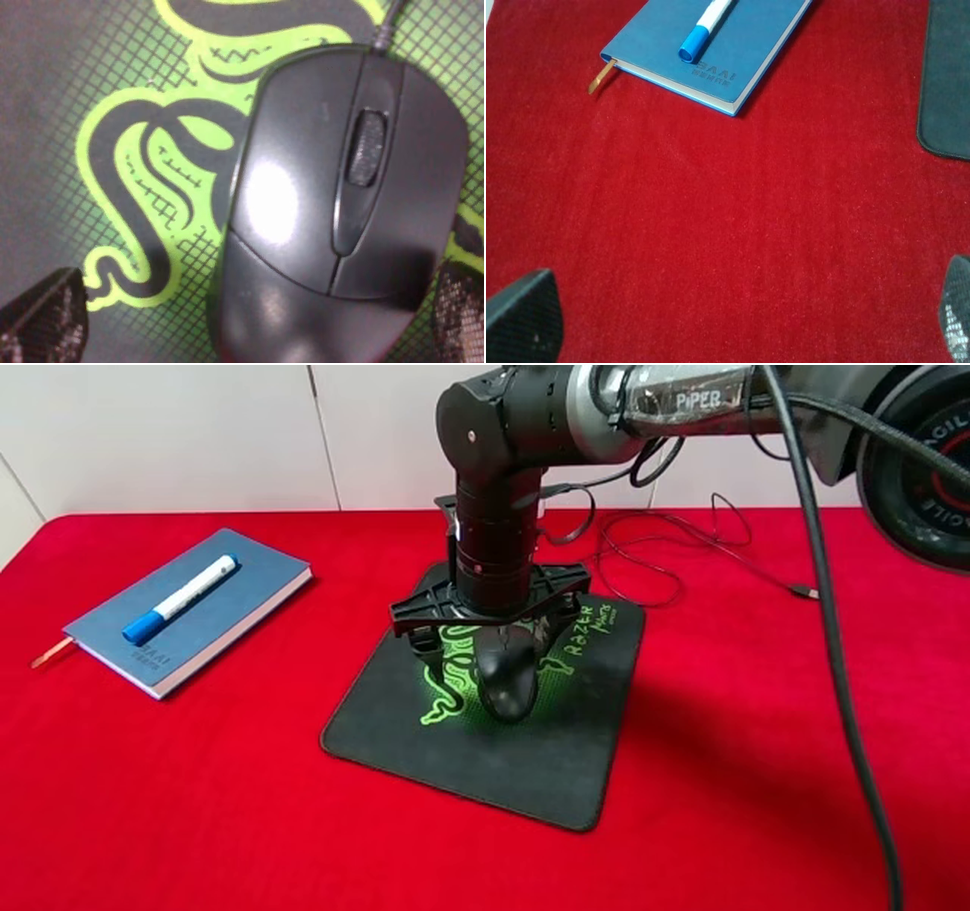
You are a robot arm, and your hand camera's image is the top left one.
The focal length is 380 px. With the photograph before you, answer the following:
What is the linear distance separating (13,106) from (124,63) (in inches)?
1.42

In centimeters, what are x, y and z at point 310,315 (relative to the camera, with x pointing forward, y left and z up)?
(9.8, -1.8, -3.8)

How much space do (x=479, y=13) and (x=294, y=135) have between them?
0.06 m

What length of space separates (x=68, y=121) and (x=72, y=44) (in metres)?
0.02

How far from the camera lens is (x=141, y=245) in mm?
127

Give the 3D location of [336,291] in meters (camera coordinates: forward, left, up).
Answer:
(0.097, -0.024, -0.031)

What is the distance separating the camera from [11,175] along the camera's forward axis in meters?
0.12

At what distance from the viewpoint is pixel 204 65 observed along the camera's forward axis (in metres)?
0.11

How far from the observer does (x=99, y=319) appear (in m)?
0.14

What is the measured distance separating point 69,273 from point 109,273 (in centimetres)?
3.5

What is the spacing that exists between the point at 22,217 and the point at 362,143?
0.11 metres

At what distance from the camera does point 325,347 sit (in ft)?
0.33

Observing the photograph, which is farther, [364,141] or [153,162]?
[153,162]

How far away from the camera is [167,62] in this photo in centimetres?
10.9

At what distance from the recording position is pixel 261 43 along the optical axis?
0.11 metres

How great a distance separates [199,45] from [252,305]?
73 mm

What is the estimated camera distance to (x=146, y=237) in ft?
0.41

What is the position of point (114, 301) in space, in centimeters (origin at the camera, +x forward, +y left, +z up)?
(13.5, 4.5, -4.7)

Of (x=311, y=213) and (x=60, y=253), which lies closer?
(x=311, y=213)

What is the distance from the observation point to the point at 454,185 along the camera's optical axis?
0.315 ft

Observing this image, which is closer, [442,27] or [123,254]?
[442,27]
